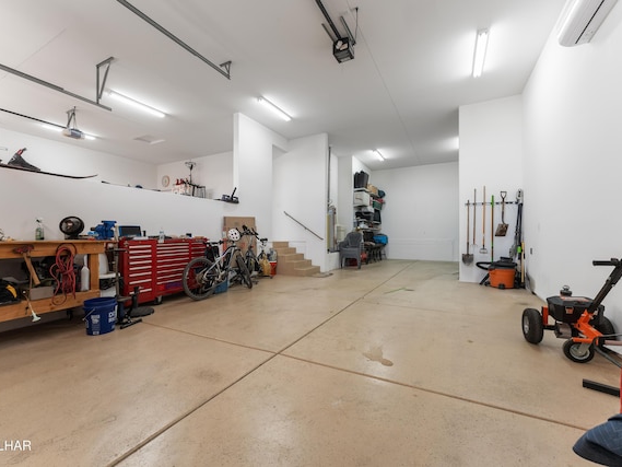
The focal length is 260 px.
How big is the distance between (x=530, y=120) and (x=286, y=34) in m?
4.32

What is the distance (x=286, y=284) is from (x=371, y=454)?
4.22m

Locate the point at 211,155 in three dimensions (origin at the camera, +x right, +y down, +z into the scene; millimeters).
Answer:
(-3529, -2733, 9178)

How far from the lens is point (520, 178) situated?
5.29 meters

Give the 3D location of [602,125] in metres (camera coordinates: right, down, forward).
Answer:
(2.66, -0.99, 2.49)

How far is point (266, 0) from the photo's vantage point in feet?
10.0

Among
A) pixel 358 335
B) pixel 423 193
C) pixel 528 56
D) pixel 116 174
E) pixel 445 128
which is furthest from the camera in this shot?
pixel 423 193

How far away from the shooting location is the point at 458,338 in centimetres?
257

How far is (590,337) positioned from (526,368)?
54 cm

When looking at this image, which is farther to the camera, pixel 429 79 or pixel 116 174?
pixel 116 174

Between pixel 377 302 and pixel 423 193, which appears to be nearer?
pixel 377 302

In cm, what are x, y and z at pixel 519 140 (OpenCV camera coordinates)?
(409, -182, 532)

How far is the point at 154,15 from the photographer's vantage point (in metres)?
3.22

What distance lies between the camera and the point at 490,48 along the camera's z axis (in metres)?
4.04

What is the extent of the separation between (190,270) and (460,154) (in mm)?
5851

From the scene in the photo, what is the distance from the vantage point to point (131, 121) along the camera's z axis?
620 centimetres

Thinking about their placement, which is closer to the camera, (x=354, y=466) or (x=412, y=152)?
(x=354, y=466)

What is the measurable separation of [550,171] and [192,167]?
964cm

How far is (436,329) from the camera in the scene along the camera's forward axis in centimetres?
279

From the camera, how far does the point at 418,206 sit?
1047 centimetres

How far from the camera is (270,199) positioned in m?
6.64

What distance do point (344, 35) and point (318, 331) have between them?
3.85 metres

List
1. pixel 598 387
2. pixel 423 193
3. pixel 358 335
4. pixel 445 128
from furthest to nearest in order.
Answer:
pixel 423 193
pixel 445 128
pixel 358 335
pixel 598 387
